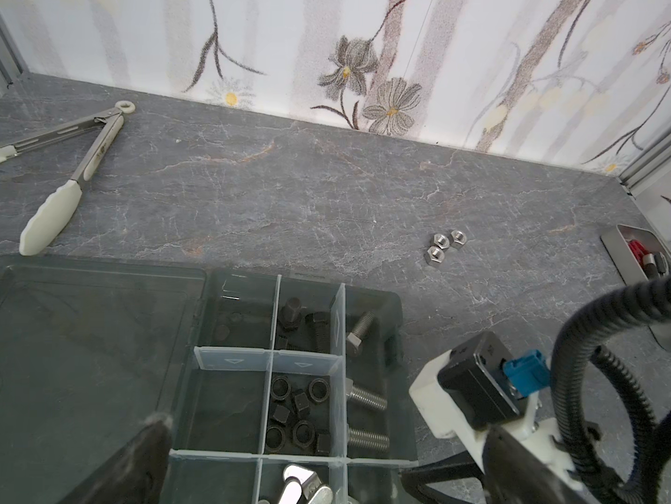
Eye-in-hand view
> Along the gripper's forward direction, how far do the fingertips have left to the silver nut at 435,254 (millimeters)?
336mm in the pointing direction.
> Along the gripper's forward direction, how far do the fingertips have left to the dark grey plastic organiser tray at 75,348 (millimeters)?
165mm in the pointing direction.
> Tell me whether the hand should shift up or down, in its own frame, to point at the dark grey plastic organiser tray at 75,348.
Move down.
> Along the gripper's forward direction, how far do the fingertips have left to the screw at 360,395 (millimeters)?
155mm in the pointing direction.
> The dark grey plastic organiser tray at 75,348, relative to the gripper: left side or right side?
Going by the photo, left.
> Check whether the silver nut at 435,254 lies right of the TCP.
Yes
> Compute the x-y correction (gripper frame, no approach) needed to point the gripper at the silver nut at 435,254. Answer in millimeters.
Move 159mm to the right and 106mm down.
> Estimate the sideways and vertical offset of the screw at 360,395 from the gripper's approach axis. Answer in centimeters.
It's 3.6cm to the right and 15.9cm down in the gripper's frame.
